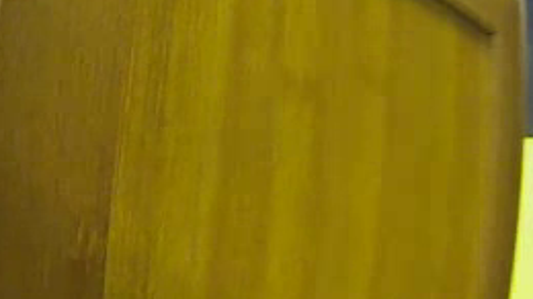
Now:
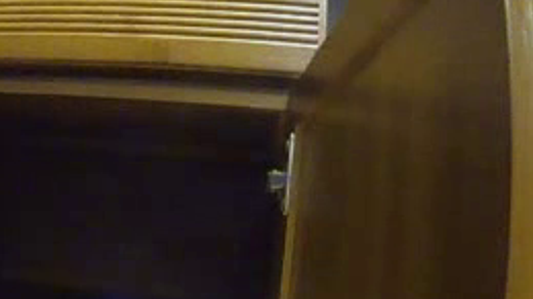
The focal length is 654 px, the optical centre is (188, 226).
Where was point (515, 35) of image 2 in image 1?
moved
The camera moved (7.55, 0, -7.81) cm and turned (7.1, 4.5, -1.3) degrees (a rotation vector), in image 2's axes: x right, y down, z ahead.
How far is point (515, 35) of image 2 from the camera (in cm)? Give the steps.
In image 1: it moved, so can't triangulate
Depth by eye ≈ 12.2 cm
